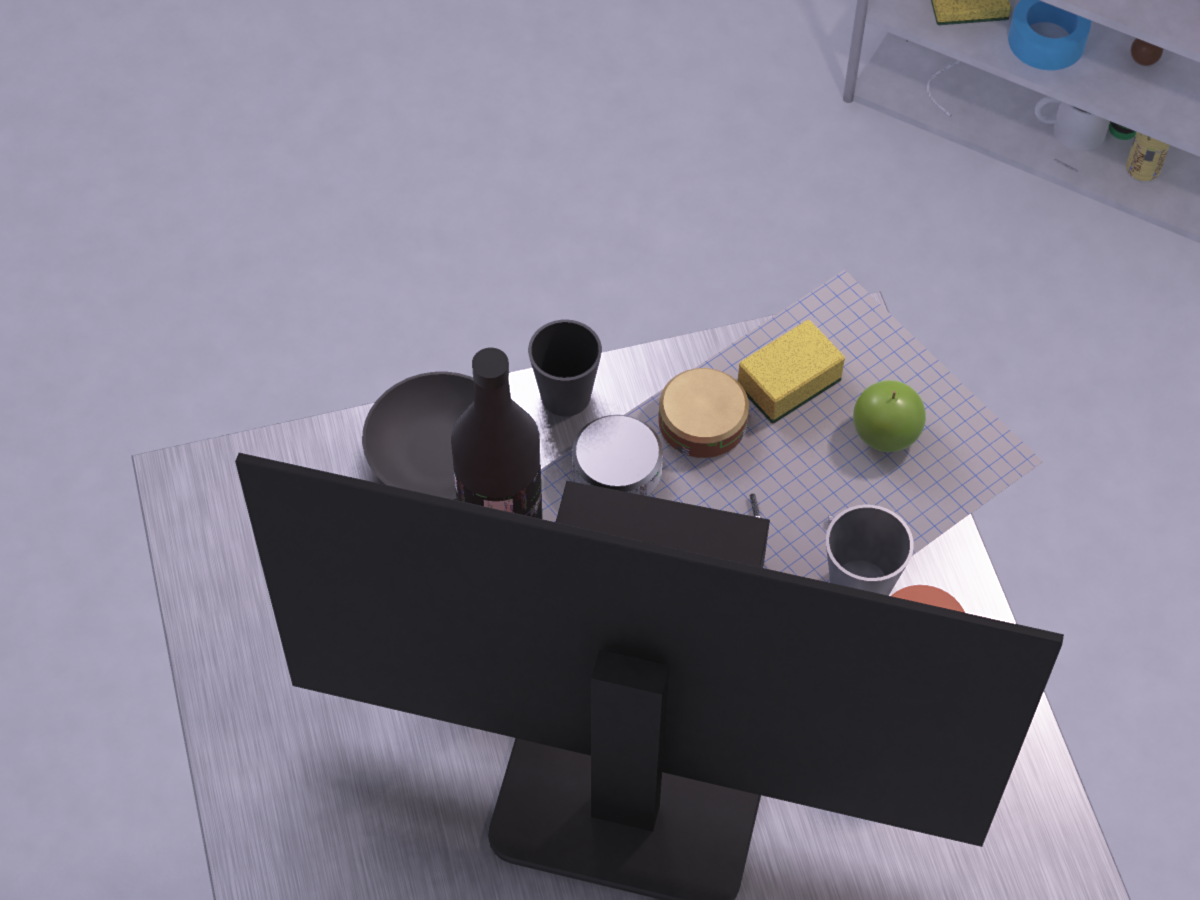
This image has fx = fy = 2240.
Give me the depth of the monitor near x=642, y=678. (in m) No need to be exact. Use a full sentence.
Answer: From the viewpoint of this photo, the monitor near x=642, y=678 is 1.7 m away.
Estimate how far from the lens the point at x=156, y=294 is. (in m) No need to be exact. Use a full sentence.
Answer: From where the picture was taken, the point at x=156, y=294 is about 3.3 m away.
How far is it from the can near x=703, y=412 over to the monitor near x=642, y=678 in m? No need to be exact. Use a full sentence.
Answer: As the crow flies, the can near x=703, y=412 to the monitor near x=642, y=678 is 0.5 m.
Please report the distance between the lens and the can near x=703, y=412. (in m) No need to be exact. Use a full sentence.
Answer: The estimated depth of the can near x=703, y=412 from the camera is 2.1 m.
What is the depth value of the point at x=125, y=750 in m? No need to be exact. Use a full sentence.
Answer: Relative to the camera, the point at x=125, y=750 sits at a depth of 2.9 m.
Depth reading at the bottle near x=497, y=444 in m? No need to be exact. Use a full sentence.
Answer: Seen from the camera, the bottle near x=497, y=444 lies at a depth of 1.9 m.
